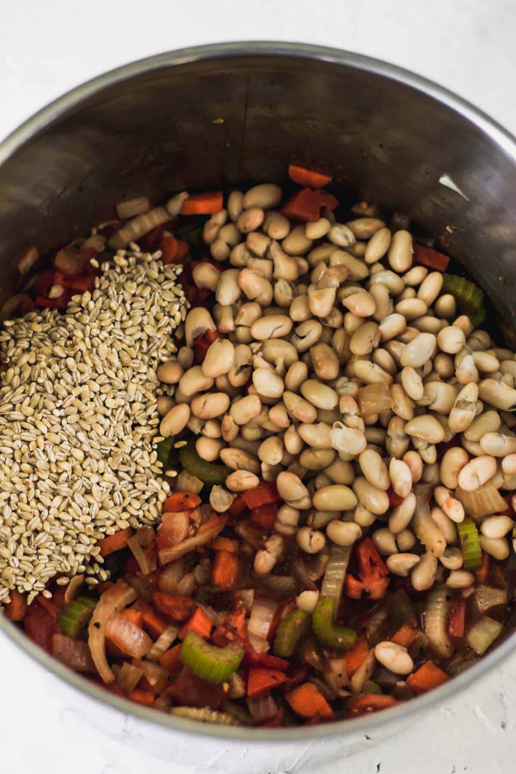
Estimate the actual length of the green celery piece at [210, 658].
23 millimetres end to end.

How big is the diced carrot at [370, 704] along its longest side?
19 millimetres or so.

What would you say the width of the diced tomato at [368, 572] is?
My estimate is 17 millimetres.

